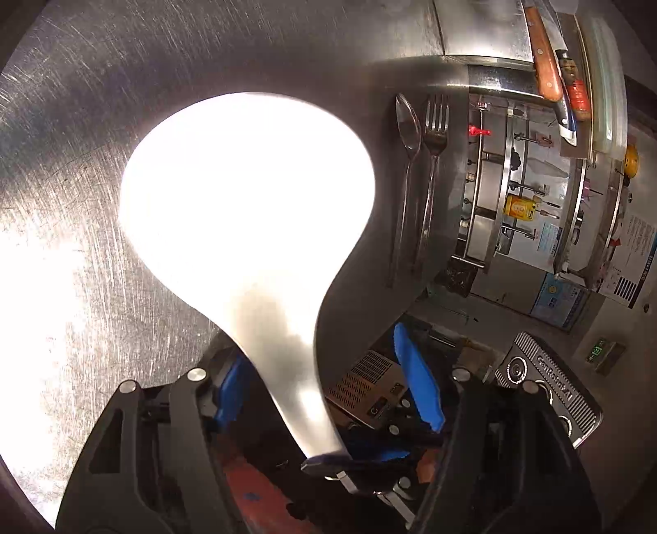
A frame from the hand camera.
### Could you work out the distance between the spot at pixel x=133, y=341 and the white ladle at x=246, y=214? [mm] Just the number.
74

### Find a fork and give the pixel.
x=433, y=164

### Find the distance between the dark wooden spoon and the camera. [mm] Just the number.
dark wooden spoon not found

